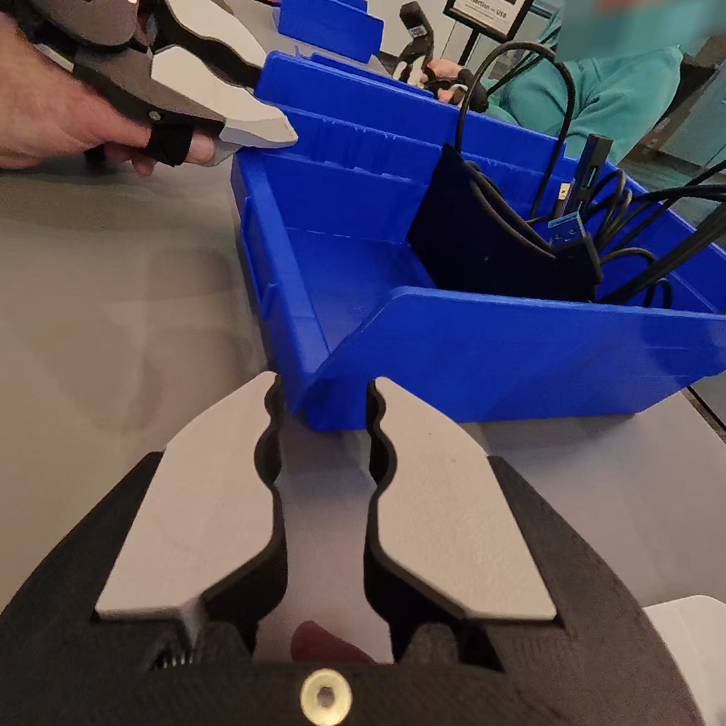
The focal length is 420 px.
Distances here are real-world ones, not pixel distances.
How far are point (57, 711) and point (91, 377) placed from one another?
0.169 m

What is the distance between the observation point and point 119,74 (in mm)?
208

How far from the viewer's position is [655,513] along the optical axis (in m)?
0.263

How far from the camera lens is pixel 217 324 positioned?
23.7cm

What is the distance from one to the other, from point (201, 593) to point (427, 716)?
36mm

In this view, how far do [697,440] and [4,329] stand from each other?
455 mm

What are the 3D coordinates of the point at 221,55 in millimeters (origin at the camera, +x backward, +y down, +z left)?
(-258, -176, 85)

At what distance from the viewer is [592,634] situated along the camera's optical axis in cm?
6.0

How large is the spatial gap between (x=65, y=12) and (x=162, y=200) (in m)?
0.115

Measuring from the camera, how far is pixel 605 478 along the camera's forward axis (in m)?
0.268

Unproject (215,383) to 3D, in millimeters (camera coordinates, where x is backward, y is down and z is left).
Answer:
(-208, 12, 77)

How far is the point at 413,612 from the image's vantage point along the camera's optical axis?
0.221 feet

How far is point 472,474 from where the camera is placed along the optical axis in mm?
90

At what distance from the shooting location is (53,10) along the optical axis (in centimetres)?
18.9

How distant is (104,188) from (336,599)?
11.77 inches

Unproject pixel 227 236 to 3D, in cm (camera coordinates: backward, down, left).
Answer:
(-29.9, -8.6, 9.8)

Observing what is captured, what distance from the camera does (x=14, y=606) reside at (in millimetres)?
55
